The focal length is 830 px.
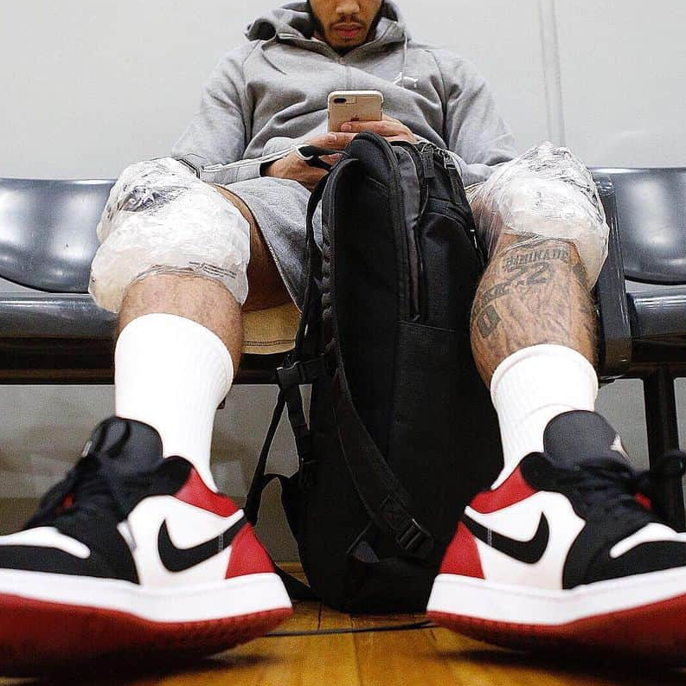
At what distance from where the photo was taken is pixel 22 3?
1.76 metres

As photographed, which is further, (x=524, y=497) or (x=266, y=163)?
(x=266, y=163)

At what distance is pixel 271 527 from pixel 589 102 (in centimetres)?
110

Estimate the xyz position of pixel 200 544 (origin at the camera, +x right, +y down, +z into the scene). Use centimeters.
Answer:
(-9, 13, 56)

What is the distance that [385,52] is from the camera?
142 centimetres

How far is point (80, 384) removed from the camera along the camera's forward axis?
155 cm

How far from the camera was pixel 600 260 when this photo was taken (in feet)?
2.55

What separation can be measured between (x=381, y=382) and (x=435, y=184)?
0.71ft

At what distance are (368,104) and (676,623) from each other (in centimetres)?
75

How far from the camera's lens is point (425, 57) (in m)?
1.40

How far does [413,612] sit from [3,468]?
106 centimetres

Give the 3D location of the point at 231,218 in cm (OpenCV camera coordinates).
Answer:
(-11, -12, 79)

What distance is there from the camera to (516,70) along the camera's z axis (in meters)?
1.75

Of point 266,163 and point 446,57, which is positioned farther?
point 446,57

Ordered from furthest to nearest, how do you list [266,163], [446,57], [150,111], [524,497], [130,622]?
[150,111], [446,57], [266,163], [524,497], [130,622]

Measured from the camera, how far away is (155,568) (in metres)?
0.52

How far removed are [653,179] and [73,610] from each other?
1325mm

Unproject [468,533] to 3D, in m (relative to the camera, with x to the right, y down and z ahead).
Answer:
(0.09, 0.14, 0.61)

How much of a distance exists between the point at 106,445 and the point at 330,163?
1.89ft

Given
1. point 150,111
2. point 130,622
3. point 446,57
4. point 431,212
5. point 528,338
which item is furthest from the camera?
point 150,111

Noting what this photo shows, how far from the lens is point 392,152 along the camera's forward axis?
85cm

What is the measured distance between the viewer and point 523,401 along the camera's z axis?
0.65m
